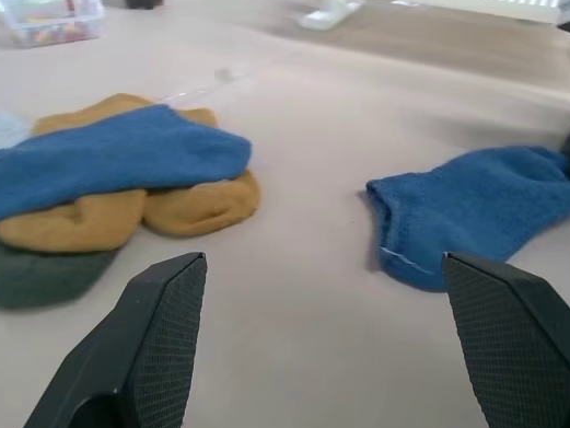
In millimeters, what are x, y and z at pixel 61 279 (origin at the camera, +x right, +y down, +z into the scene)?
(-103, 30, 194)

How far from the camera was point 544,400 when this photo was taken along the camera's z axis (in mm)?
63

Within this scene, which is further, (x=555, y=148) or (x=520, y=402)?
(x=555, y=148)

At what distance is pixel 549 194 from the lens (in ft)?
0.835

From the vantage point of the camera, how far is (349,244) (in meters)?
0.229

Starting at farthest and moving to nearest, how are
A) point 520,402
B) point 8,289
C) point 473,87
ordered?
point 473,87, point 8,289, point 520,402

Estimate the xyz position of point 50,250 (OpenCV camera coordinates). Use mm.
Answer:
(-112, 17, 203)

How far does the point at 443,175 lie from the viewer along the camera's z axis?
270 mm

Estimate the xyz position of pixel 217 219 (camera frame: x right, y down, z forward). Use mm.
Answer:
(-37, 3, 239)

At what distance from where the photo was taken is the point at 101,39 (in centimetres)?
48.2

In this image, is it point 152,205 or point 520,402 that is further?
point 152,205

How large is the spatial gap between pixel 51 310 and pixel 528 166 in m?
0.286

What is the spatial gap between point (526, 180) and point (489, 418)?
0.224 meters

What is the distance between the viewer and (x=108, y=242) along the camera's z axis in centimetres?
21.4

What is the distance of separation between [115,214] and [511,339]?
199mm

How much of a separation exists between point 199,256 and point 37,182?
16.9cm

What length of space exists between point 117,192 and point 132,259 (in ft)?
0.144

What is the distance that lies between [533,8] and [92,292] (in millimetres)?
473

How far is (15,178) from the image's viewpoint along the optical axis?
22.6 cm

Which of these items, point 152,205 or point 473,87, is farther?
point 473,87

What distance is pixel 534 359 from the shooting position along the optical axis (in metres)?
0.066

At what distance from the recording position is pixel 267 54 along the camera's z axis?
0.461 meters

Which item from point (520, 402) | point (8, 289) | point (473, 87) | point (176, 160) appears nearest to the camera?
point (520, 402)
